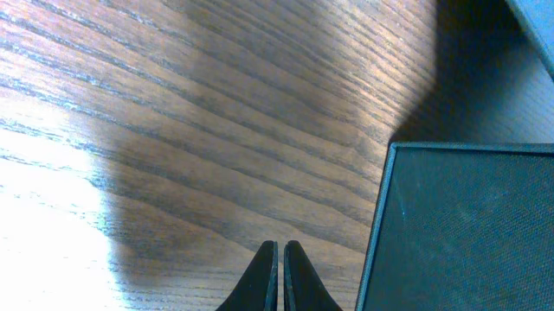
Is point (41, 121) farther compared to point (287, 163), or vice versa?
point (287, 163)

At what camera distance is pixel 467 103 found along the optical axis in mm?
191

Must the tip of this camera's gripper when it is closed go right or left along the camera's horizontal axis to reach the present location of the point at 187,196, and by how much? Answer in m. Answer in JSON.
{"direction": "left", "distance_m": 0.037}

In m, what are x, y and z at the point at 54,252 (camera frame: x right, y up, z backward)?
(-0.078, -0.034, -0.097)

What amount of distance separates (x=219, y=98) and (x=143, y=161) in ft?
0.13

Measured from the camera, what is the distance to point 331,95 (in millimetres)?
142

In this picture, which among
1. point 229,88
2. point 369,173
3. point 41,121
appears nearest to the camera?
point 41,121

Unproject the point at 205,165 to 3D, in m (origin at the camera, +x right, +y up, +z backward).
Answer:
(-0.031, -0.004, -0.117)

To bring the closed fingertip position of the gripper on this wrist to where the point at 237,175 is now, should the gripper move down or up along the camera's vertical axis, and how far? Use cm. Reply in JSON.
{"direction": "up", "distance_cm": 2.5}

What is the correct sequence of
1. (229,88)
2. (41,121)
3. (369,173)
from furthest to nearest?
(369,173) → (229,88) → (41,121)

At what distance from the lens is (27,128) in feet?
0.30

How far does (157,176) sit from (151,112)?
0.03 m

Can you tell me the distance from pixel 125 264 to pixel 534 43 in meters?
0.18

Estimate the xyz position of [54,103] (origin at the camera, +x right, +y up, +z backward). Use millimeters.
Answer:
(-76, 18, -94)

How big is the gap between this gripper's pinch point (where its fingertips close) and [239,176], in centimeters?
4.2

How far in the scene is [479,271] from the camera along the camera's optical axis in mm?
111

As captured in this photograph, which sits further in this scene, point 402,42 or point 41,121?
point 402,42

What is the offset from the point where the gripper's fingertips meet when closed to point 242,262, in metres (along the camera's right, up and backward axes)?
(-0.016, -0.015, -0.033)

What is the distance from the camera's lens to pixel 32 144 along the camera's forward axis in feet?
0.30

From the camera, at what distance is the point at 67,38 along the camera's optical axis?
0.309 feet

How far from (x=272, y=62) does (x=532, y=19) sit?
0.352ft

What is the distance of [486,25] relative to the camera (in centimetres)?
19.4

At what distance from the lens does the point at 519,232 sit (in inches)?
4.01

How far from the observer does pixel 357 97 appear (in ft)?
0.49

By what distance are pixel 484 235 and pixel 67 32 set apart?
172mm

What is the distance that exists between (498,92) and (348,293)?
0.597 feet

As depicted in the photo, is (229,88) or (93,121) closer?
(93,121)
